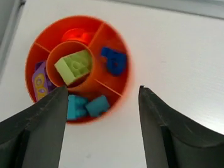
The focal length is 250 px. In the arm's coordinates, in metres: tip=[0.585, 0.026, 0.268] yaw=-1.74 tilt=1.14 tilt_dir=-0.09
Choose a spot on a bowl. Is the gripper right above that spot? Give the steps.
Bowl: pixel (122, 87)
Spot straight below the gripper: (136, 113)
Offset right in the image ≈ -0.012 m
Offset up in the image ≈ 0.031 m
Image right, in the arm's axes = (cos(yaw), sin(yaw)) = (cos(-1.74), sin(-1.74)) = (-0.168, -0.986)
Image up, in the arm's axes = (-sin(yaw), cos(yaw)) = (0.986, -0.168)
Move = offset right * image right + offset up * image up = -0.012 * (-0.168, -0.986) + 0.031 * (0.986, -0.168) = (0.033, 0.007) m
Goal = tip + move = (0.585, 0.026) + (0.033, 0.007) = (0.618, 0.033) m
Length of the move = sqrt(0.033^2 + 0.007^2) = 0.034 m
Lined up (within 0.02 m)? 0.034 >= 0.02, so no
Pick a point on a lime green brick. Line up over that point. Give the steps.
Lime green brick: pixel (72, 66)
Spot straight below the gripper: (136, 113)
Offset right in the image ≈ -0.069 m
Offset up in the image ≈ 0.052 m
Image right, in the arm's axes = (cos(yaw), sin(yaw)) = (cos(-1.74), sin(-1.74)) = (-0.168, -0.986)
Image up, in the arm's axes = (-sin(yaw), cos(yaw)) = (0.986, -0.168)
Move = offset right * image right + offset up * image up = -0.069 * (-0.168, -0.986) + 0.052 * (0.986, -0.168) = (0.063, 0.059) m
Goal = tip + move = (0.585, 0.026) + (0.063, 0.059) = (0.648, 0.085) m
Length of the move = sqrt(0.063^2 + 0.059^2) = 0.086 m
Lined up to begin with (within 0.02 m)? 0.086 >= 0.02, so no
